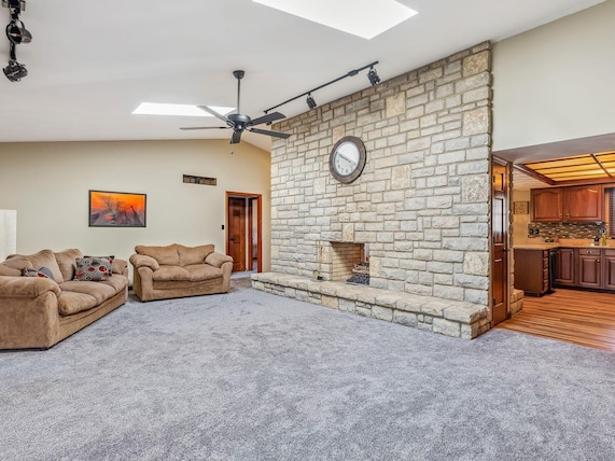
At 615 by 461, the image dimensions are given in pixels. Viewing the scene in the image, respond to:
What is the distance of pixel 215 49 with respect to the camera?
315 cm

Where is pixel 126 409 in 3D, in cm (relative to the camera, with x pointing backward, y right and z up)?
(-203, -108, -107)

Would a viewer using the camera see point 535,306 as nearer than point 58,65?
No

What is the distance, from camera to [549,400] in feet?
7.18

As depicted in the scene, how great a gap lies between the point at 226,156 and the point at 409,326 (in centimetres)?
556

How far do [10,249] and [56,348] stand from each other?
2.80 meters

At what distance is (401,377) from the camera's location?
2.50m

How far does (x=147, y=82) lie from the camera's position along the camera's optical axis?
3675mm

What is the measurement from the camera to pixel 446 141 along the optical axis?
3.94m

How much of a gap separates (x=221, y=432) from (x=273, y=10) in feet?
9.57

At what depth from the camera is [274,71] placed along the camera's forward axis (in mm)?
3892

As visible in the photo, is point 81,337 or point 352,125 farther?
point 352,125

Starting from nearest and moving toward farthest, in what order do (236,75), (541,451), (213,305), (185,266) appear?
(541,451)
(236,75)
(213,305)
(185,266)

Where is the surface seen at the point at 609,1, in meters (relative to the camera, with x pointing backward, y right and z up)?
(-2.94, 2.54, 1.93)

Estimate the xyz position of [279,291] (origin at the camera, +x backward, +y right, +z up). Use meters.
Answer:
(-5.61, -0.46, -0.99)

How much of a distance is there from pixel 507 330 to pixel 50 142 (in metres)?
7.16

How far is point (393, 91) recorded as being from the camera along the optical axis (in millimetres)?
4485

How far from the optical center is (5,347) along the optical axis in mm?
3014

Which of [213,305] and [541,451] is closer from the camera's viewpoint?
[541,451]

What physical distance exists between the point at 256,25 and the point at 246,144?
17.4 ft

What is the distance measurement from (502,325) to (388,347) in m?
1.59

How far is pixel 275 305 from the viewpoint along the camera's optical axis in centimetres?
488

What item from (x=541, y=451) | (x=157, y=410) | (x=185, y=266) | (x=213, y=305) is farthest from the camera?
(x=185, y=266)
